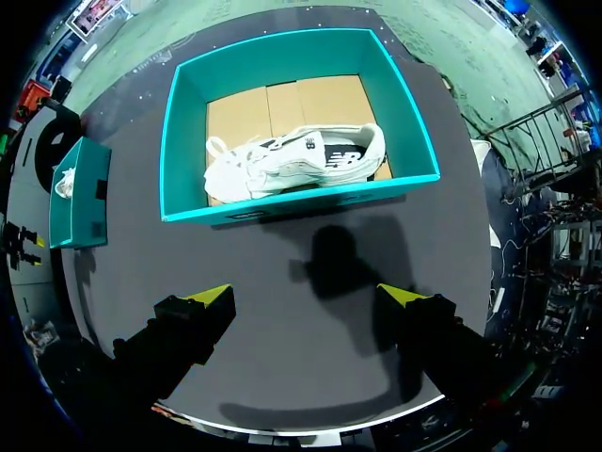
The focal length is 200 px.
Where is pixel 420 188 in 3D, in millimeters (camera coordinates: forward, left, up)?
(345, -228, 56)

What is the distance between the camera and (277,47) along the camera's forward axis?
26.2 centimetres

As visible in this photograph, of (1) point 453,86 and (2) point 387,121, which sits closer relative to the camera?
(2) point 387,121

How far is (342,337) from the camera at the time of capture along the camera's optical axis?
12.98 inches

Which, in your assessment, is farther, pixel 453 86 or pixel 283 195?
pixel 453 86

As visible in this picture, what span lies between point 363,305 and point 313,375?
0.193 m

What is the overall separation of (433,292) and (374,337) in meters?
0.151

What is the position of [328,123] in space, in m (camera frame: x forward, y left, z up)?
(0.355, -0.045, 0.180)

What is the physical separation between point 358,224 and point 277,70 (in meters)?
0.346

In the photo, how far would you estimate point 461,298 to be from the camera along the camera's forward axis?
0.326 metres

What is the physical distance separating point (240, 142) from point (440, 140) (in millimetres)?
435

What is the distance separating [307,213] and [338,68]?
319 millimetres

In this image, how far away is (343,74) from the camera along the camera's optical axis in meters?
0.360

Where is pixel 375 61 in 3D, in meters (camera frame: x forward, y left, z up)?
(0.263, -0.127, 0.280)

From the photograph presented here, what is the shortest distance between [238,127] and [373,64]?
29.4 centimetres

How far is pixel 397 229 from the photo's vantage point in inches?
13.45

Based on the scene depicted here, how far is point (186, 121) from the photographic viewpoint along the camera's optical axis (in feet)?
0.930

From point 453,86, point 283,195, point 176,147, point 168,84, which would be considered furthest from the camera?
point 453,86

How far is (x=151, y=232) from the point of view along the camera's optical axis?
1.170 feet

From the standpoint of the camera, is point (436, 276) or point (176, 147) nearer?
point (176, 147)

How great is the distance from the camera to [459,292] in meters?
0.327

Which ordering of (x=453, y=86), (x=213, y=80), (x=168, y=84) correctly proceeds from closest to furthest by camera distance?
1. (x=213, y=80)
2. (x=168, y=84)
3. (x=453, y=86)

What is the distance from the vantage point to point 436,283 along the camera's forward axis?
33.1 cm
